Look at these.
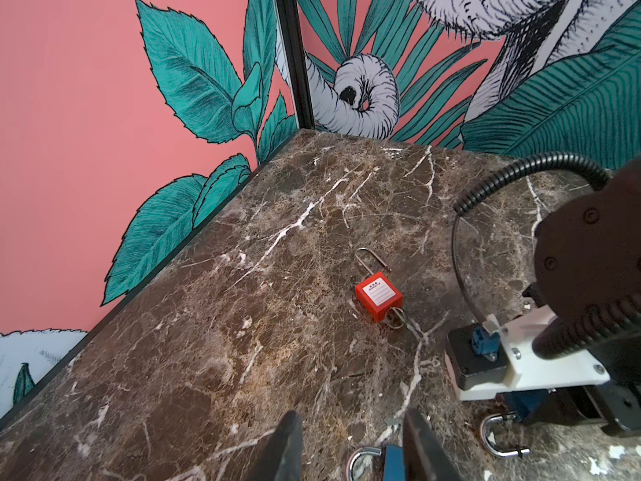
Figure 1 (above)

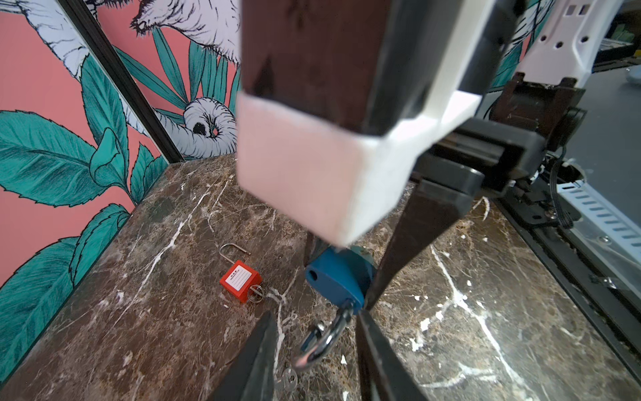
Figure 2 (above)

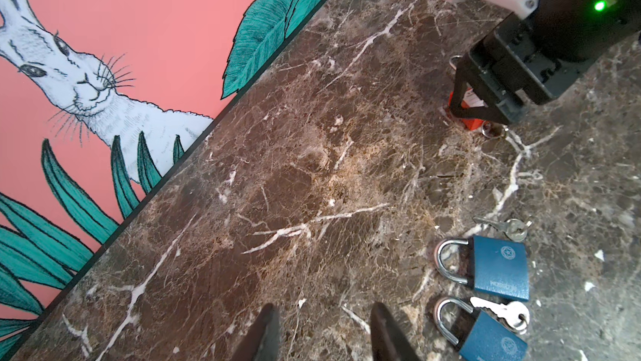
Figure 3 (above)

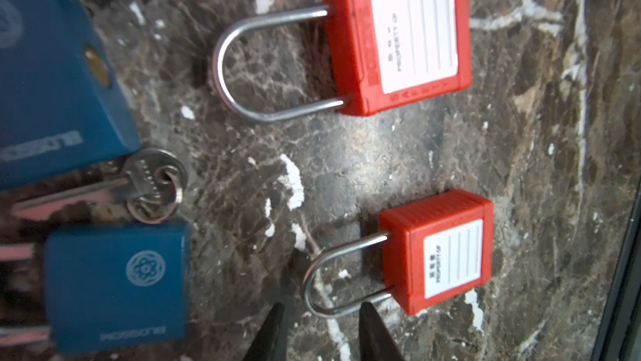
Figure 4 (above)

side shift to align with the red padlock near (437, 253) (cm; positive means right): +4.9
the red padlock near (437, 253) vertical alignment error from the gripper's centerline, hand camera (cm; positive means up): +1.2
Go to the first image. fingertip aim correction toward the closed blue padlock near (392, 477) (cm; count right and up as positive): [+3.6, -16.7]
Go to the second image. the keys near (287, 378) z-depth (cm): 24.2
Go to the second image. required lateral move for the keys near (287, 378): left
